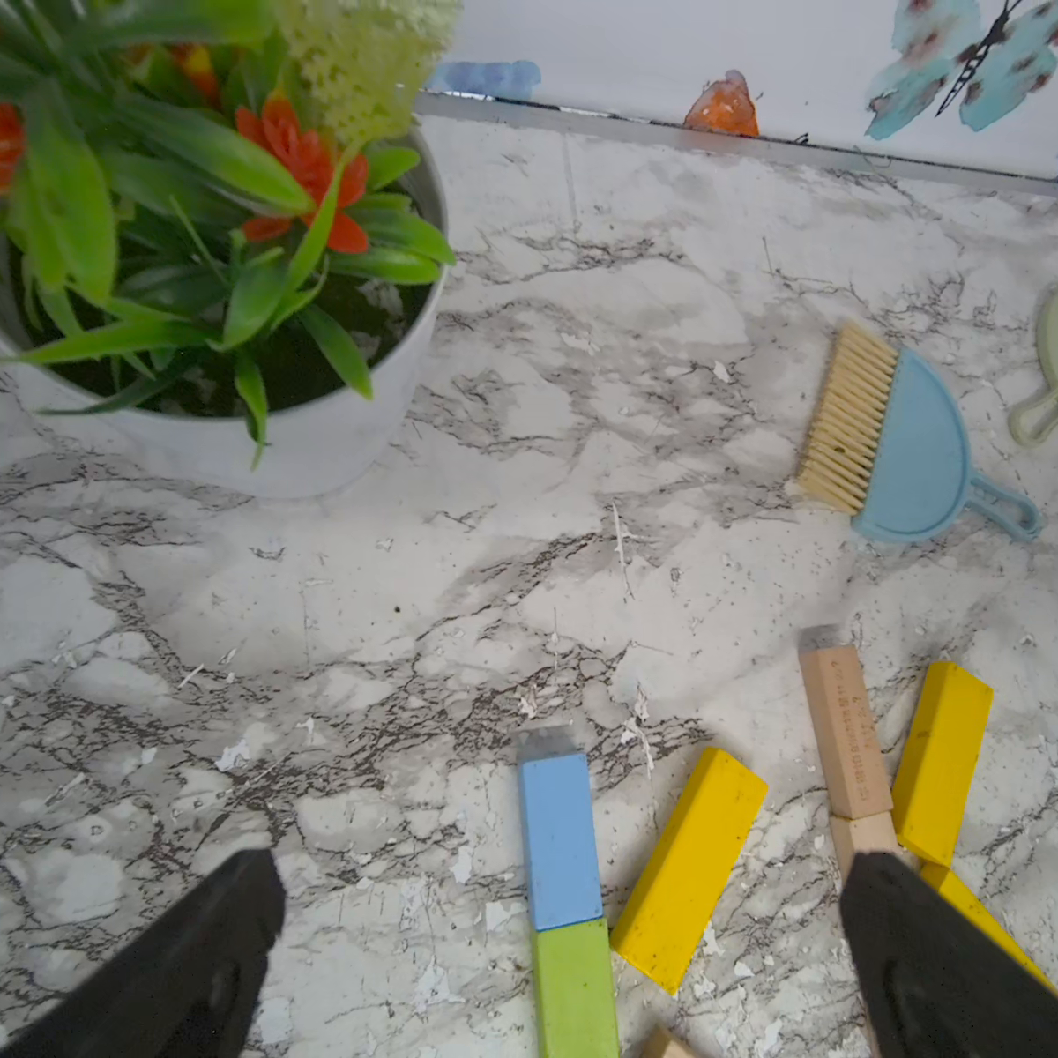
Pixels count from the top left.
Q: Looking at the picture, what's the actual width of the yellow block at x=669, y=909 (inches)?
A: 1.3 in
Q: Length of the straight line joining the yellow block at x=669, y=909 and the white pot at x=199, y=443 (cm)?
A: 24.0 cm
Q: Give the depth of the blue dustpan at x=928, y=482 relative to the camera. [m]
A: 0.351 m
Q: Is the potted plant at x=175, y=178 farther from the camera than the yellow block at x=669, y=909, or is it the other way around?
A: the yellow block
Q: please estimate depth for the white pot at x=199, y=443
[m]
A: 0.165 m
